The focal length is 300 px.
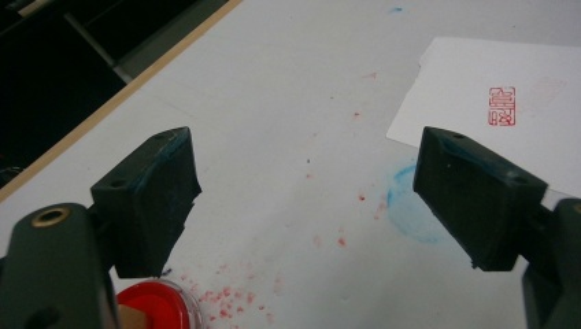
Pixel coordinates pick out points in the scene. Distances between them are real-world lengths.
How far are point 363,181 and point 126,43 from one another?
165.9 cm

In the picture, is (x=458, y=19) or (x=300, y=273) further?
(x=458, y=19)

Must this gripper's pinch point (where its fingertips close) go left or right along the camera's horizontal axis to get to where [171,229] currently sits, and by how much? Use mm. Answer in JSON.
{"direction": "left", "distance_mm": 39}

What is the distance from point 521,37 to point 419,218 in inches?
6.16

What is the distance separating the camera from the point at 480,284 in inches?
5.10

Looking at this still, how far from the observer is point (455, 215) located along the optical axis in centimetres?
8.7

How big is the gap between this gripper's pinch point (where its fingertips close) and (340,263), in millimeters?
79

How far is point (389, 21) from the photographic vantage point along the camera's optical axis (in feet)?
0.908

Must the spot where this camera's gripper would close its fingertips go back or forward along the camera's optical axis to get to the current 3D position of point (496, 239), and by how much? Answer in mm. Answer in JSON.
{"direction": "back", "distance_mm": 35}

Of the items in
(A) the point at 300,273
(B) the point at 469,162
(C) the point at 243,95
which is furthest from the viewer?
(C) the point at 243,95

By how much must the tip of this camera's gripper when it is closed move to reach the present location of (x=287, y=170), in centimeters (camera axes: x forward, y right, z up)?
(10.4, -0.7, -0.9)

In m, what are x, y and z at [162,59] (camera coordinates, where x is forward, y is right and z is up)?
(0.455, -0.197, 0.162)

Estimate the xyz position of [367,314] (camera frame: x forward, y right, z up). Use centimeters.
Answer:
(13.9, 3.6, -7.0)

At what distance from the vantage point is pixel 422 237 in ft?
0.493

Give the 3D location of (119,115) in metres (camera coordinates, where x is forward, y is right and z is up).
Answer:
(0.371, -0.215, 0.062)

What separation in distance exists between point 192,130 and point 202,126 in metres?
0.011

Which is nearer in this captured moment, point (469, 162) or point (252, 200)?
point (469, 162)

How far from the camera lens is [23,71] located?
1326mm

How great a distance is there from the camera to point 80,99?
149.2 centimetres

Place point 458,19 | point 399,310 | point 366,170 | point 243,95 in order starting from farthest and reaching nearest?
point 243,95, point 458,19, point 366,170, point 399,310

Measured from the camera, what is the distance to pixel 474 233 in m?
0.080

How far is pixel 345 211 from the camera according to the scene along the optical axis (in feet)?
0.576

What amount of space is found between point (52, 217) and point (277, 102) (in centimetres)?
21.3

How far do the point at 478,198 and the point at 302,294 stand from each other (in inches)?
4.21

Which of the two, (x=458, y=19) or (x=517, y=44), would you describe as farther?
(x=458, y=19)

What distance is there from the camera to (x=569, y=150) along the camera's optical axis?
15.0 cm

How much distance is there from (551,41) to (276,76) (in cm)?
21.0
